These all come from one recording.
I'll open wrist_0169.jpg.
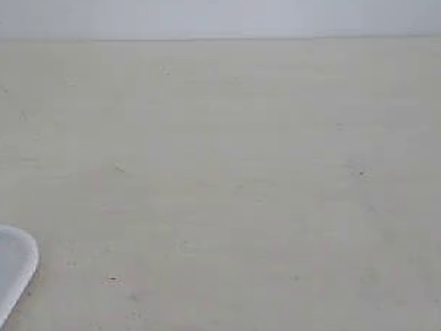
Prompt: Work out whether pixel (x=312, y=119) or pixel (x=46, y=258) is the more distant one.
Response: Pixel (x=312, y=119)

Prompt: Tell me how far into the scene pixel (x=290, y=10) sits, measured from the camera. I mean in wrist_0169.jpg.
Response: 26.4 inches

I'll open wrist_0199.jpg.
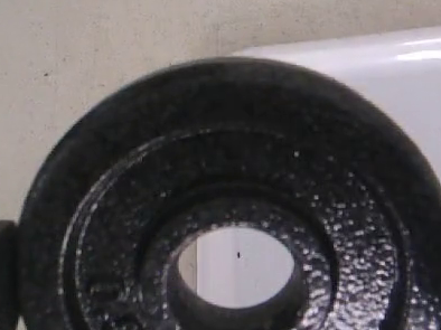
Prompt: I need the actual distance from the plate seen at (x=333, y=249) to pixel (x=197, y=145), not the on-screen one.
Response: 1.3 inches

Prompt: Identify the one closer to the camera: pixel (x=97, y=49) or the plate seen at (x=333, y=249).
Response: The plate seen at (x=333, y=249)

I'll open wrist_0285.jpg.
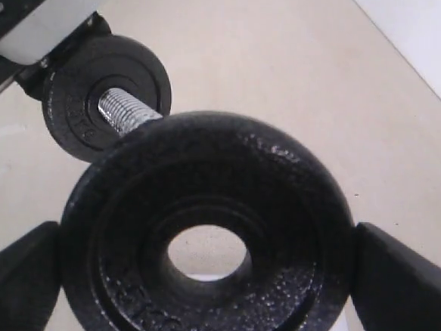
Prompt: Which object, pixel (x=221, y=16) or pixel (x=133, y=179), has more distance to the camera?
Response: Pixel (x=221, y=16)

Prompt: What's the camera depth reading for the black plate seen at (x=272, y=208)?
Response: 4.3 inches

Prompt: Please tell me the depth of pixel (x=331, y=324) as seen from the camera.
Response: 4.7 inches

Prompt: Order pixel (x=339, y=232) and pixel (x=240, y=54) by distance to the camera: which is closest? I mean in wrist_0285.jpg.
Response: Pixel (x=339, y=232)

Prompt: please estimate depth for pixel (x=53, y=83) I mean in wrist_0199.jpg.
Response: 13.5 inches

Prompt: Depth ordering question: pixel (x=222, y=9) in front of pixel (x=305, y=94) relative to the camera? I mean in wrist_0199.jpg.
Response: No

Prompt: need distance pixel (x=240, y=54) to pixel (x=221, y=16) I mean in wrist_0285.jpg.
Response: 5.1 inches

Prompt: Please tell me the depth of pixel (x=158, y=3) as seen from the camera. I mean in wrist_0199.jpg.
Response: 13.0 inches

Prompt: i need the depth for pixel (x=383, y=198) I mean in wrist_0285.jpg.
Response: 17.9 inches

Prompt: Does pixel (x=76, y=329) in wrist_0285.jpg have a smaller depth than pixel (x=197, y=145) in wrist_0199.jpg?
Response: No

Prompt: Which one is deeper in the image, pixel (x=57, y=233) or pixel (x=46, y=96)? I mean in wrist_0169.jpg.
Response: Pixel (x=46, y=96)

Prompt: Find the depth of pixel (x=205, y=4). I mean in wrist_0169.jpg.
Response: 26.1 inches

